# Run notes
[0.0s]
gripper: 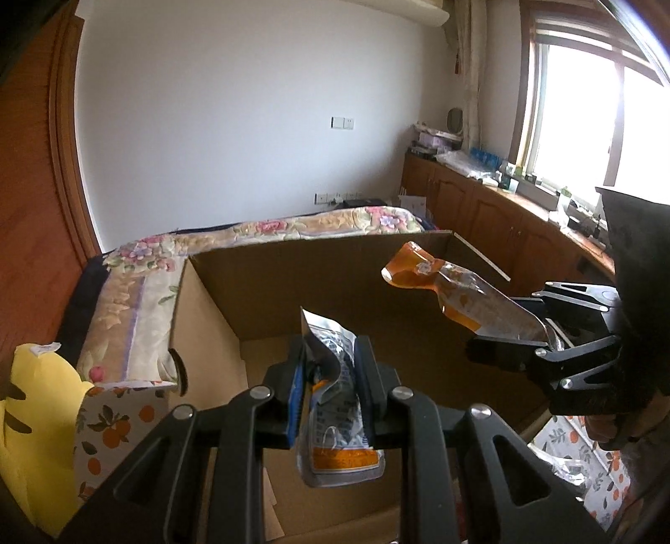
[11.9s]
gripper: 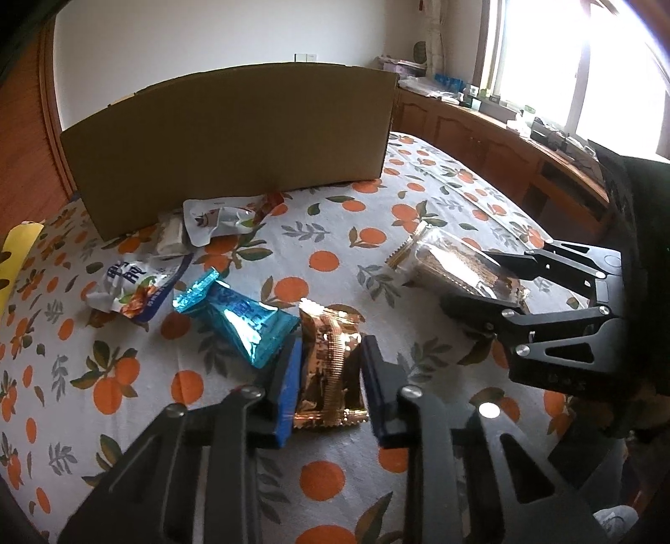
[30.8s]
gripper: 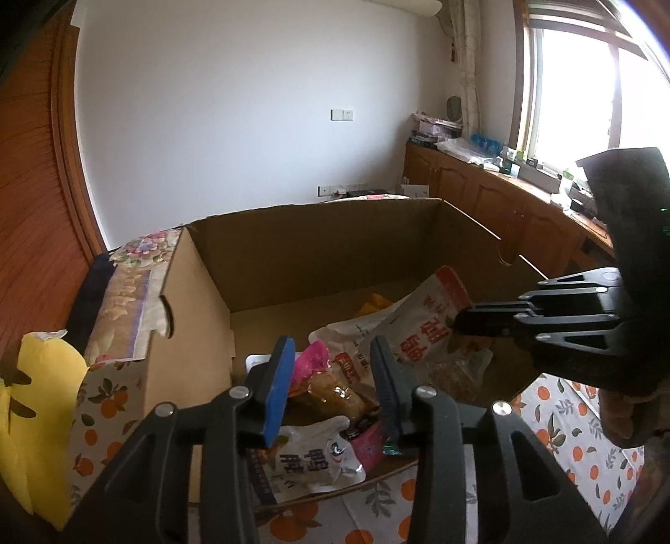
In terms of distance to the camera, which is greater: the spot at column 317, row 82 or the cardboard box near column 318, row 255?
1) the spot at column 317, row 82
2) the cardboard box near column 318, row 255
1
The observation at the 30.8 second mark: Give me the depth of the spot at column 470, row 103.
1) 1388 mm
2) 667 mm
1
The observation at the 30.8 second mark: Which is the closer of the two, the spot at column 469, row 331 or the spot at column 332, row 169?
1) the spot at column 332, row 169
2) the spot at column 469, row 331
2
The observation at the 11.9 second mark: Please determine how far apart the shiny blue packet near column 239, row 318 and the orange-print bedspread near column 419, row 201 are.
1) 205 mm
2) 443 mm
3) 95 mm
1
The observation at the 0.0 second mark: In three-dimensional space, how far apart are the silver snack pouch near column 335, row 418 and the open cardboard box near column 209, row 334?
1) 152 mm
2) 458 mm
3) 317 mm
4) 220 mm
1
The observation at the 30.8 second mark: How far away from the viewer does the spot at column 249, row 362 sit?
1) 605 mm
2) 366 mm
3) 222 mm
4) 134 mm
3
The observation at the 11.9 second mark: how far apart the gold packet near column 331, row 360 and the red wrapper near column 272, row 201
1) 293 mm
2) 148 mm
2
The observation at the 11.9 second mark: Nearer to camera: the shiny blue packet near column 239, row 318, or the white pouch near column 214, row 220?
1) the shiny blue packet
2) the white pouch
1
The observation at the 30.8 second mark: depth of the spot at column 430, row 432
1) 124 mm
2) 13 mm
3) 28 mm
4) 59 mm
4
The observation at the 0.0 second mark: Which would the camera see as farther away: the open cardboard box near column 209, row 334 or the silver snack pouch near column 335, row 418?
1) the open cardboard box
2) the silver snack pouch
1
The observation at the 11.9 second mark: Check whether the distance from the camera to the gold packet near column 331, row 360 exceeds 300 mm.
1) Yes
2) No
2
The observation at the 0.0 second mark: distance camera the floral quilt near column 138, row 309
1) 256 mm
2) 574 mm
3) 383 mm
2
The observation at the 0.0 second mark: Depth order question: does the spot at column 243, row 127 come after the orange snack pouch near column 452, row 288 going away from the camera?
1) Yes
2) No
1
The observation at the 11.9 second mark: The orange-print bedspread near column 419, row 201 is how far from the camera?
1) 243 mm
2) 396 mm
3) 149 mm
1
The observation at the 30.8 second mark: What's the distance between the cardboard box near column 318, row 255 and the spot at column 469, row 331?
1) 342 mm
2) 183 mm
2
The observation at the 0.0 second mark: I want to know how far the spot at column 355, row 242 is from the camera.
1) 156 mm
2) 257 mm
2
